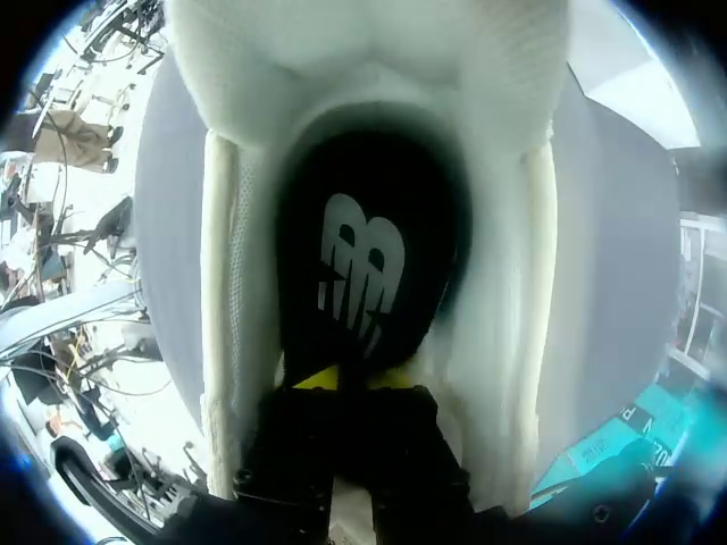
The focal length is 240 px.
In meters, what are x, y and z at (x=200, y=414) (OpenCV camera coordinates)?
(-0.141, 0.127, 0.156)

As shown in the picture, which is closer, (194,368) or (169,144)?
(169,144)

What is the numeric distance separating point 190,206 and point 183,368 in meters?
0.128

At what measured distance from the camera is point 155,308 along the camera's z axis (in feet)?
0.462

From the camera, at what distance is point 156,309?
5.54 inches

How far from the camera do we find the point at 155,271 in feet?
0.443

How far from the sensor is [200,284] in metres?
0.132

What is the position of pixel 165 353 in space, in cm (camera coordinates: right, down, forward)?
(-16.2, 6.7, 14.8)

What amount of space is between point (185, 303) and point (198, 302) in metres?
0.014

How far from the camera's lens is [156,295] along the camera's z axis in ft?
0.454

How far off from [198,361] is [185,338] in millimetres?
19

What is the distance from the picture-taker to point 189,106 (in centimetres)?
11.1

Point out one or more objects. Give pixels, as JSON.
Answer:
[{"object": "black insole", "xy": [368, 261]}]

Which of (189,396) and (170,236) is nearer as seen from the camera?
(170,236)

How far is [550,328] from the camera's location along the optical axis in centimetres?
11.9

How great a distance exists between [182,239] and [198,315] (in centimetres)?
5.2

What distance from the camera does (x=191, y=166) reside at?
0.119 meters
